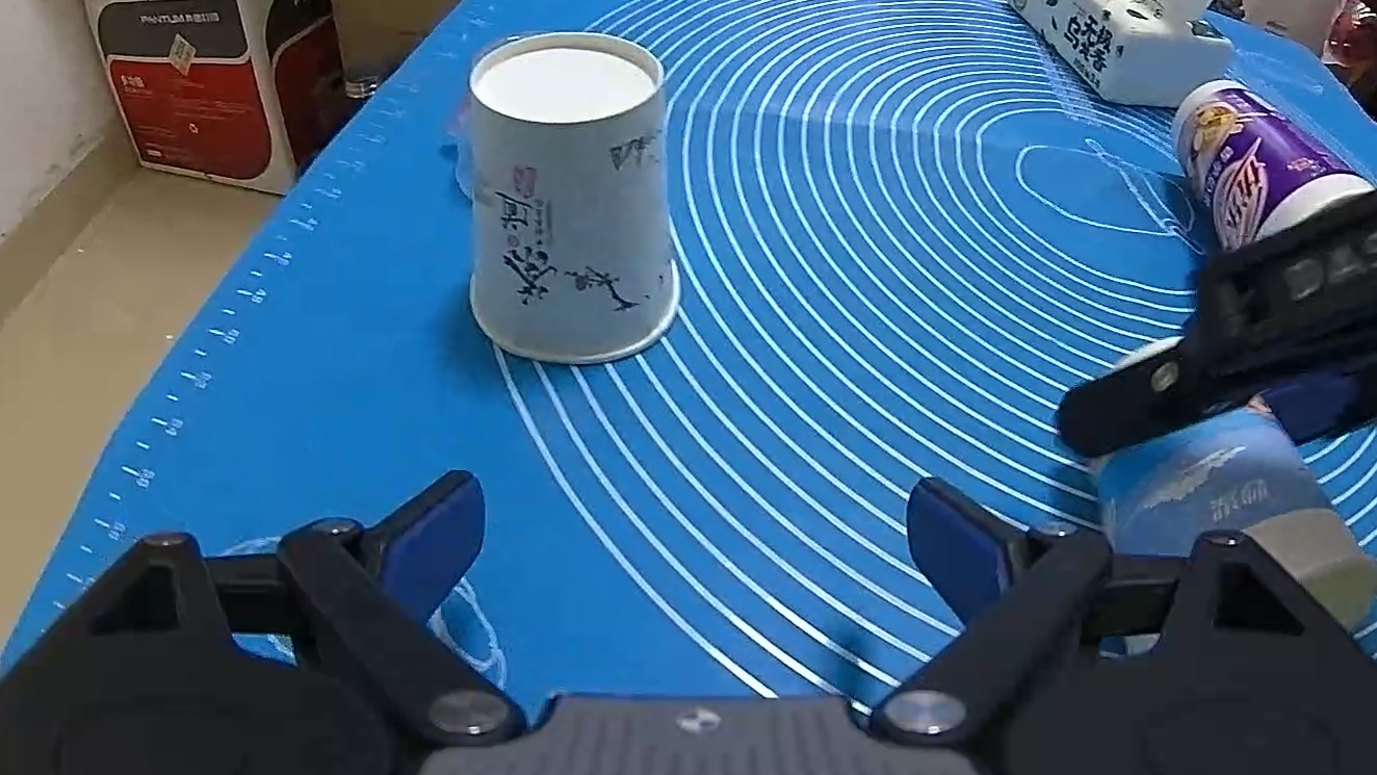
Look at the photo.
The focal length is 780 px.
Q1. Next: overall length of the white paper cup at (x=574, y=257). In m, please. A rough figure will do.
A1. 0.09 metres.

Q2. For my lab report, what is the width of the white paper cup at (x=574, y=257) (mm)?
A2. 52 millimetres.

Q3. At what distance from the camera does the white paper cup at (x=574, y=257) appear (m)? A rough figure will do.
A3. 0.20 metres.

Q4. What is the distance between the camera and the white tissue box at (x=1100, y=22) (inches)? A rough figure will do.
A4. 14 inches.

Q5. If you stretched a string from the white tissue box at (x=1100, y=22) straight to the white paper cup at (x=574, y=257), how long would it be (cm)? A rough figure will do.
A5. 32 centimetres.

